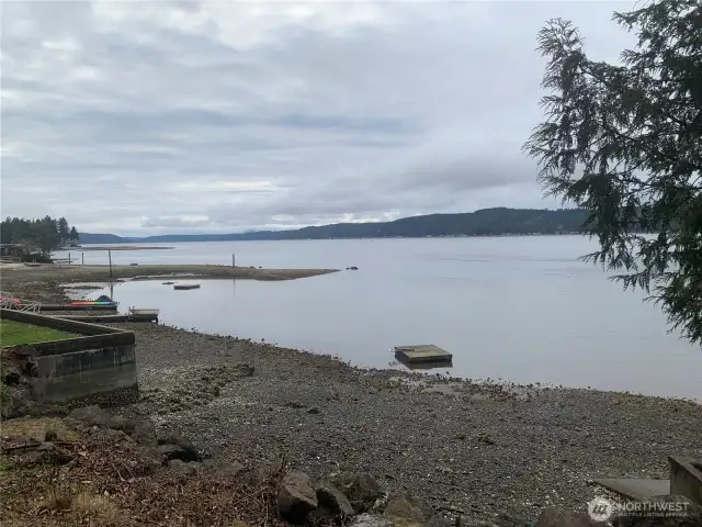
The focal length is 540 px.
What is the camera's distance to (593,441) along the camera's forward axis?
500 inches

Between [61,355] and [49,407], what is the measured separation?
5.65 feet

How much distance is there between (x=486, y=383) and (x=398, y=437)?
1015 centimetres

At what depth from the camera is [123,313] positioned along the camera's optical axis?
3922 cm

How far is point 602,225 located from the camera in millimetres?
8633

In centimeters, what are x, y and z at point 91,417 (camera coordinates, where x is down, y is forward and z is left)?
(276, 973, 464)

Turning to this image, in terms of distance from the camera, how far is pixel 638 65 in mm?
8172

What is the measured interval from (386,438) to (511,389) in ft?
32.2

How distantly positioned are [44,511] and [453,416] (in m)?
11.6

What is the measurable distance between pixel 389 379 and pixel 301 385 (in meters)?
4.91

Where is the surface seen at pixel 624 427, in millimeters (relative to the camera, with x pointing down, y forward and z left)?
(4243, 14078, -7082)

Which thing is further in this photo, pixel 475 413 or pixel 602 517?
pixel 475 413

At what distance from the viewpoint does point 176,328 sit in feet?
114

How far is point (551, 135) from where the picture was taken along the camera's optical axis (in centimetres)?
861

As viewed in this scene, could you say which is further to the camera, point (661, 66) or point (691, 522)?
point (661, 66)

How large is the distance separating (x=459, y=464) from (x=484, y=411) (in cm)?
576

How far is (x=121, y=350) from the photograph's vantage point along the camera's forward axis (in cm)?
1397

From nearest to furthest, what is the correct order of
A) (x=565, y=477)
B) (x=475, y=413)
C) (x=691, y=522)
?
(x=691, y=522) → (x=565, y=477) → (x=475, y=413)

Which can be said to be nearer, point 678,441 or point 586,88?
point 586,88

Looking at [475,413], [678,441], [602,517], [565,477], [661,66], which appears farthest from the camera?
[475,413]

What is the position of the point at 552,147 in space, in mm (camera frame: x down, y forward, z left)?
(-1846, 8680, -3211)

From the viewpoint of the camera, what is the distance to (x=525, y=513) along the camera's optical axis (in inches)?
329

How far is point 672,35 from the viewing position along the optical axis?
7.77 meters
